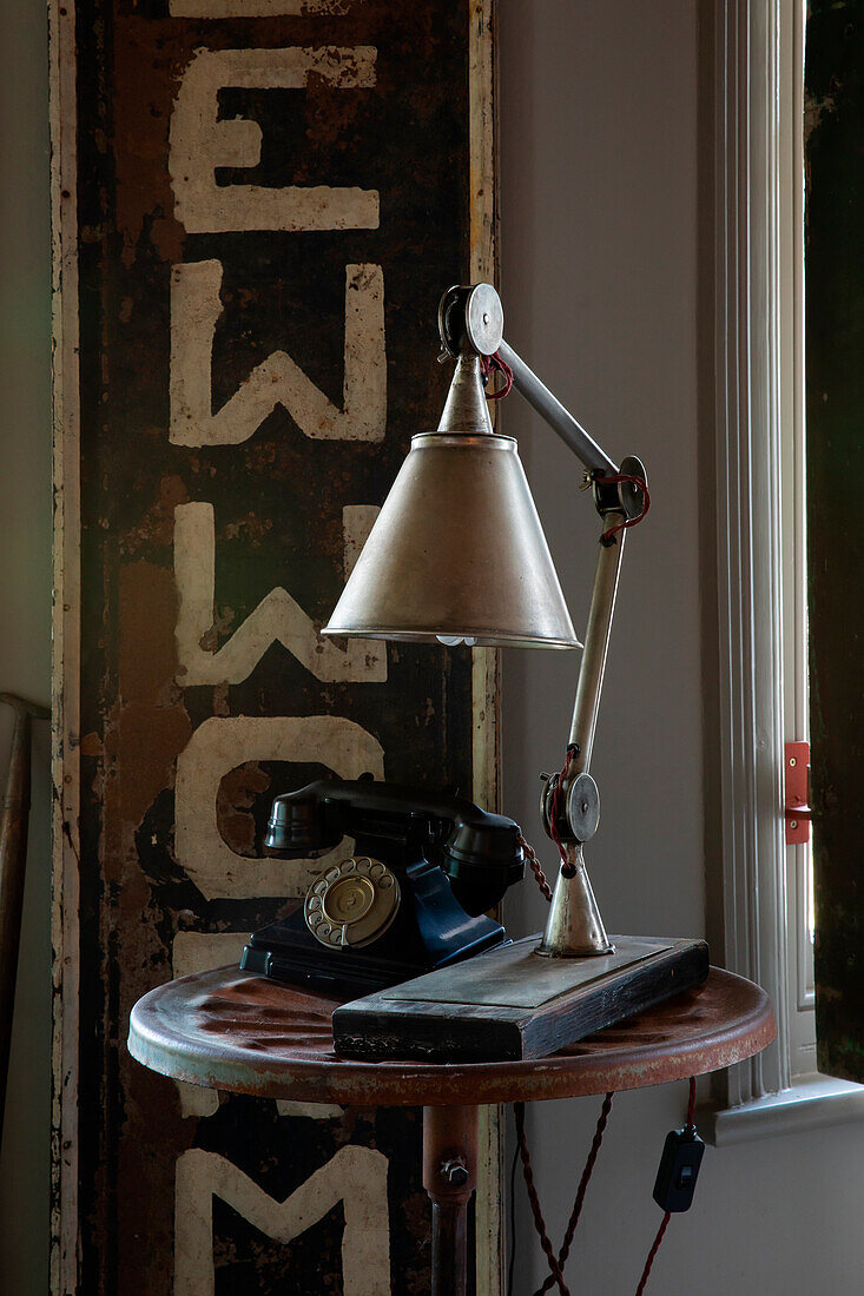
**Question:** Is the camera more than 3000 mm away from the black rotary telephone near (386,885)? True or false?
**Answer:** false

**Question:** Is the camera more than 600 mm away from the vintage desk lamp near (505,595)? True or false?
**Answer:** true

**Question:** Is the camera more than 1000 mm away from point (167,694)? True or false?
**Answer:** true

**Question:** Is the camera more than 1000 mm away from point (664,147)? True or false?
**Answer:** true

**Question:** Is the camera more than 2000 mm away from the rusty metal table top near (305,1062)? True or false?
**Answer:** false

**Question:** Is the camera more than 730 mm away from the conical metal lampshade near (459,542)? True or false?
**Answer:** true

